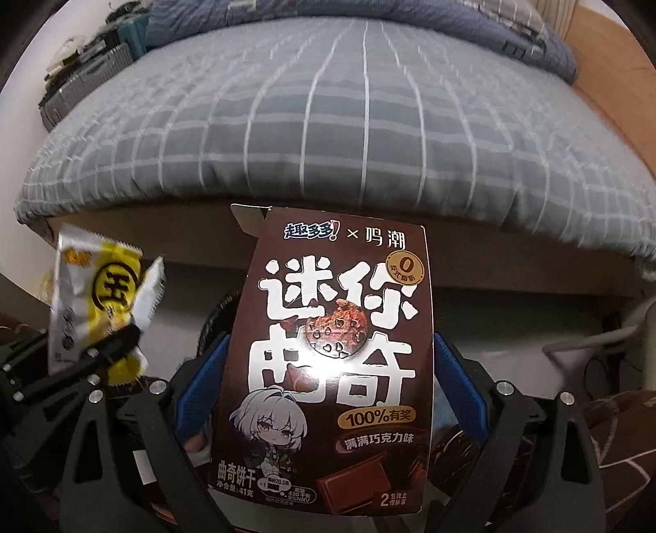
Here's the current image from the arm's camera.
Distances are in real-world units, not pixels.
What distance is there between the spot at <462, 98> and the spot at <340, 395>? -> 33.6cm
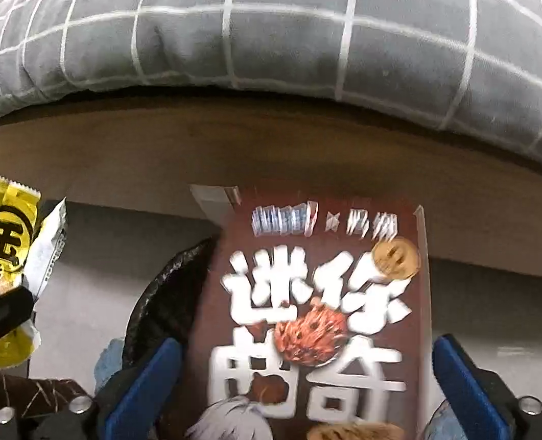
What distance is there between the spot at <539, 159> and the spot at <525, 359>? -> 59.2cm
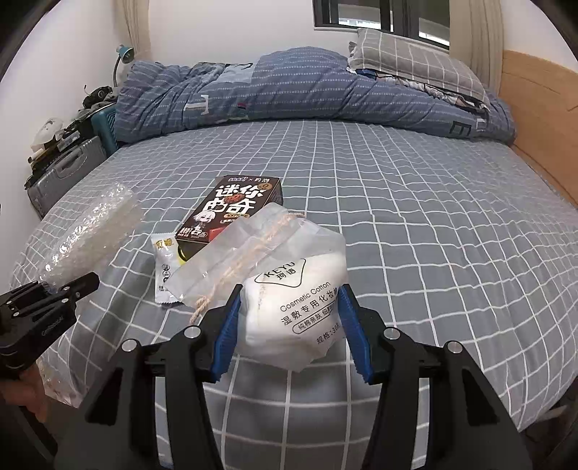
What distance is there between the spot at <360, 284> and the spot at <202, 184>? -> 36.2cm
